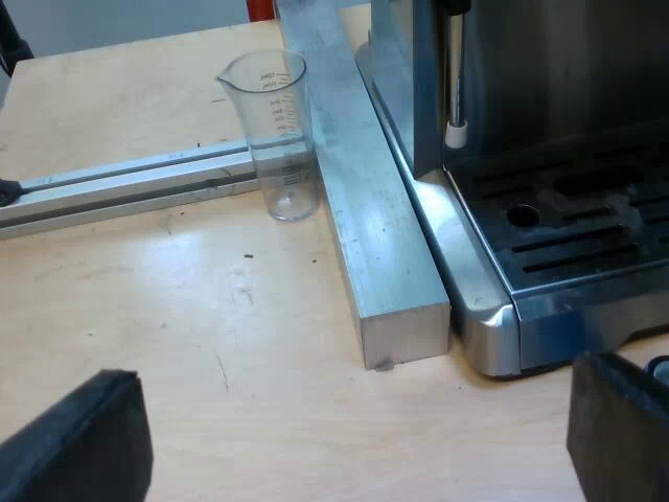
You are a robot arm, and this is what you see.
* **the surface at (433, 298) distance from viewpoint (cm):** 34.6
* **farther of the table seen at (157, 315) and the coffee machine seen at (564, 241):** table
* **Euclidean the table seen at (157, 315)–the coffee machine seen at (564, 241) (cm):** 26.2
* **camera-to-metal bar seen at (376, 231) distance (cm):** 38.6
